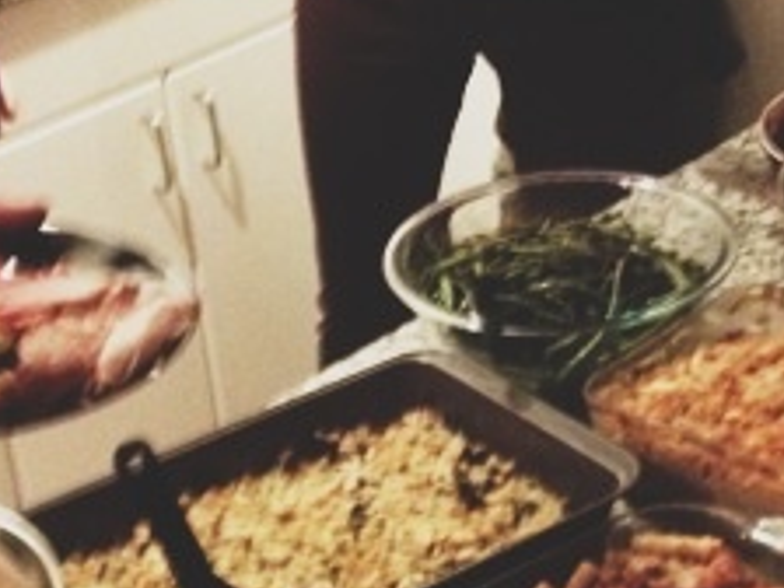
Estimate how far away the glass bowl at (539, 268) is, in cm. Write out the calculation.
Edge pixels: (384, 263), (731, 263)
Physical size ≈ 29.6 cm
Apparent size = 731 − 384 = 347 px
Focal length ≈ 2100 px
Distance = focal length × physical size / apparent size = 2100 × 29.6 / 347 = 179.1 cm
